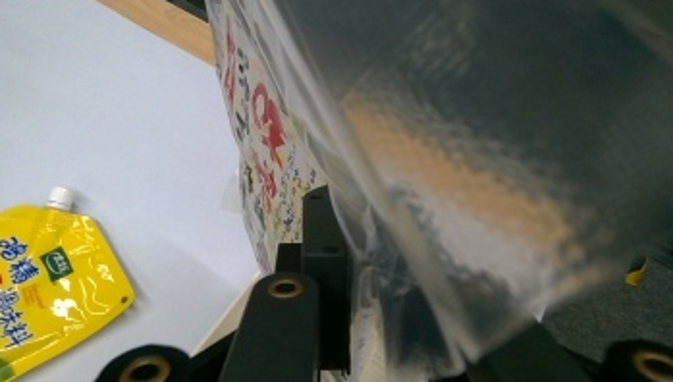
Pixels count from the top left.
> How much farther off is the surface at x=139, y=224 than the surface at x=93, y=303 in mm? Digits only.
54
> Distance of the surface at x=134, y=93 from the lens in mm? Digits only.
485
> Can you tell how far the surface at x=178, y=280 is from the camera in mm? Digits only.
380
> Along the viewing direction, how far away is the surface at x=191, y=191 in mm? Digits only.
428
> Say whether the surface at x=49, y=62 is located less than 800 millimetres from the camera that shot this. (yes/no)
yes
